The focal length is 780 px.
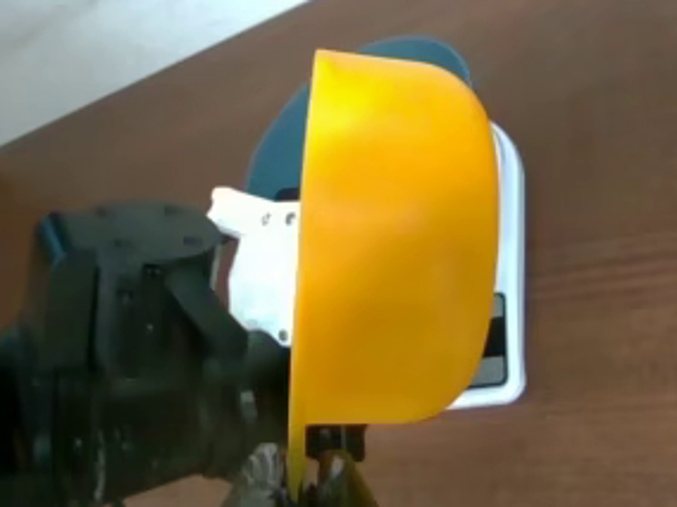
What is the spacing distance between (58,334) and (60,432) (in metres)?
0.042

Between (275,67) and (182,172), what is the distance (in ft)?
0.476

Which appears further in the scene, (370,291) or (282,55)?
(282,55)

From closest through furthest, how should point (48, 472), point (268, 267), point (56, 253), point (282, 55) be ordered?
point (56, 253) < point (48, 472) < point (268, 267) < point (282, 55)

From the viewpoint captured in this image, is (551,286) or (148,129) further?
(148,129)

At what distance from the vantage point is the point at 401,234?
103 mm

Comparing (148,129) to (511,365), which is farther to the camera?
(148,129)

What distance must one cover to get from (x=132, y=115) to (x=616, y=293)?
2.193 ft

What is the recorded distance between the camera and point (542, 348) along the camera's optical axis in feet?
1.478

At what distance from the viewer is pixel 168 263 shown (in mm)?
286

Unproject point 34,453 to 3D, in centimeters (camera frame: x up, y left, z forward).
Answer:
(-7.6, 11.6, 29.5)

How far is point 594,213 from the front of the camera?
47.7 centimetres

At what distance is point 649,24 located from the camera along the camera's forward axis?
1.738ft

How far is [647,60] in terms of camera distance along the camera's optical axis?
0.513m

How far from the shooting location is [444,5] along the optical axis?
2.226 feet

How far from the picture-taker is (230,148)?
0.758m

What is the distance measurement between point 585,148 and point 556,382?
161 millimetres

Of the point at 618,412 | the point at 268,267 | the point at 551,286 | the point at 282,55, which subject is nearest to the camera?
the point at 268,267

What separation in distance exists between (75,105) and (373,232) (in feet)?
3.373

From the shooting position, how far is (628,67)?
51.9 centimetres

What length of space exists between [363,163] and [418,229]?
0.012m

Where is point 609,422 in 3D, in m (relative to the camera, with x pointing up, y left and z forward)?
(-0.086, -0.138, 0.407)

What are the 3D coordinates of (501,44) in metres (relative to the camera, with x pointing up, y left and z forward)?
(0.166, -0.129, 0.607)
